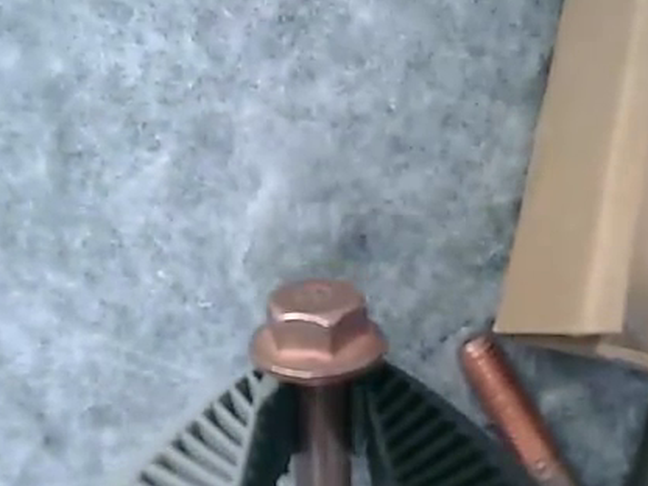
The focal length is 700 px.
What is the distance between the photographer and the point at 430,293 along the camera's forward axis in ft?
0.431

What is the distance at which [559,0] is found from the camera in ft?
0.448

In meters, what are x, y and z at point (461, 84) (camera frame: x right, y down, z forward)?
(0.026, -0.030, 0.135)

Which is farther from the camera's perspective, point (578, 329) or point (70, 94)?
point (70, 94)

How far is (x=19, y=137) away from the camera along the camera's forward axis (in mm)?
135

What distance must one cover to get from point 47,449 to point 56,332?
0.021 metres

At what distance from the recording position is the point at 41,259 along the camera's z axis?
133 mm

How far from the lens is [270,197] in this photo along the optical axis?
0.133m

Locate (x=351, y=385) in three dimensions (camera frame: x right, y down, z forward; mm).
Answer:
(4, 23, 114)

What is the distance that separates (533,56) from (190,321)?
8.2cm

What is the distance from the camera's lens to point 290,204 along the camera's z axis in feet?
0.437

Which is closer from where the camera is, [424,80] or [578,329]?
[578,329]

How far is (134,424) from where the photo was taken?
5.10 inches

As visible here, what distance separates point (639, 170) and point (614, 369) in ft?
0.163

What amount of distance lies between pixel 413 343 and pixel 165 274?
48 mm

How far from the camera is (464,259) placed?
132mm

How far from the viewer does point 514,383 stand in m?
0.125

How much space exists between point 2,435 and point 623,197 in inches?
4.45

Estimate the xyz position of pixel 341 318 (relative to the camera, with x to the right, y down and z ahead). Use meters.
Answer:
(0.003, 0.012, 0.108)

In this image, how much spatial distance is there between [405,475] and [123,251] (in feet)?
0.225
